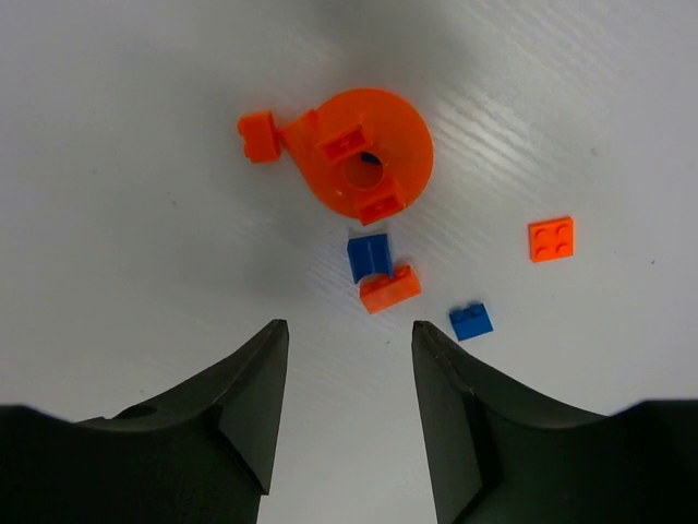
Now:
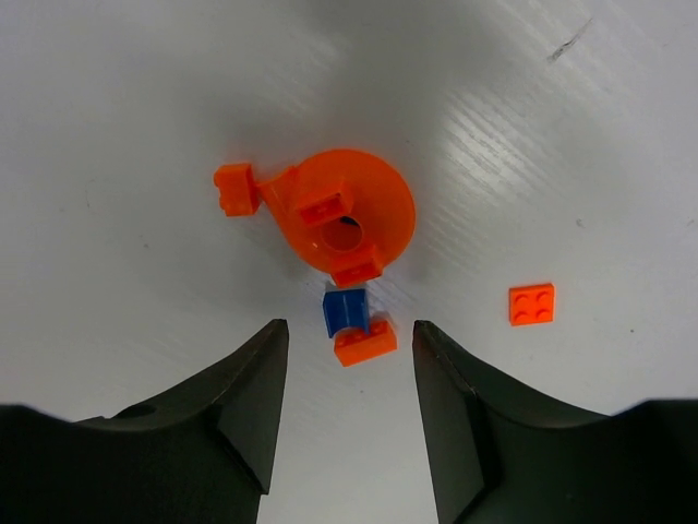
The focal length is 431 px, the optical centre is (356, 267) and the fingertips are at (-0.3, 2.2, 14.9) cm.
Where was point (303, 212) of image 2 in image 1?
[327, 147]
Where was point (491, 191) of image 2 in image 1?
[505, 123]
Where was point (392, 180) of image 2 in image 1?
[409, 116]
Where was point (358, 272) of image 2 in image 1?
[381, 207]
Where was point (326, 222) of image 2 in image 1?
[349, 156]
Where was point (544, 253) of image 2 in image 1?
[561, 185]
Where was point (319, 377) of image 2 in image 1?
[342, 335]
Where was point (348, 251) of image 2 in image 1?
[370, 189]
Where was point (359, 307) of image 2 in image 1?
[383, 251]
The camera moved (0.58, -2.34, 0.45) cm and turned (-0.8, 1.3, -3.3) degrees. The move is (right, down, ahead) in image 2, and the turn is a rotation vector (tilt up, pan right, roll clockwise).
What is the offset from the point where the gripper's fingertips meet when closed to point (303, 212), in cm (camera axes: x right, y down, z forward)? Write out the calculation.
In image 1: (327, 147)
Lens distortion: small
With the camera's turn undone = (327, 147) rotated by (0.8, -1.3, 3.3) degrees = (324, 139)
Disparity in y = 139 - 212 = -73 px
Pixels from centre = 139 - 267 = -128 px
Depth = (focal length * move down - pixels from centre * move ahead) / disparity = (431 * (-2.34) - (-128) * 0.45) / (-73) = (-1008.54 - (-57.6)) / (-73) = -950.94 / (-73) = 13.0 cm
Right of the camera = (x - centre x) * depth / focal length = (303 - 356) * 13.0 / 431 = -1.6 cm
Down from the camera = (y - centre y) * depth / focal length = (212 - 267) * 13.0 / 431 = -1.7 cm
Offset = (right, down, depth) - fingertips = (-1.6, -1.7, 13.0) - (-0.3, 2.2, 14.9) = (-1.3, -3.9, -1.9) cm
Between the fingers? no
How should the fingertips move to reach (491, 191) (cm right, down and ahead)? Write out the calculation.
In image 1: (505, 123)
Lens distortion: small
With the camera's turn undone = (505, 123) rotated by (0.8, -1.3, 3.3) degrees = (503, 126)
Disparity in y = 126 - 191 = -65 px
Pixels from centre = 126 - 267 = -141 px
Depth = (focal length * move down - pixels from centre * move ahead) / disparity = (431 * (-2.34) - (-141) * 0.45) / (-65) = (-1008.54 - (-63.45)) / (-65) = -945.09 / (-65) = 14.5 cm
Right of the camera = (x - centre x) * depth / focal length = (491 - 356) * 14.5 / 431 = 4.5 cm
Down from the camera = (y - centre y) * depth / focal length = (191 - 267) * 14.5 / 431 = -2.6 cm
Offset = (right, down, depth) - fingertips = (4.5, -2.6, 14.5) - (-0.3, 2.2, 14.9) = (4.8, -4.8, -0.4) cm
Between the fingers? no
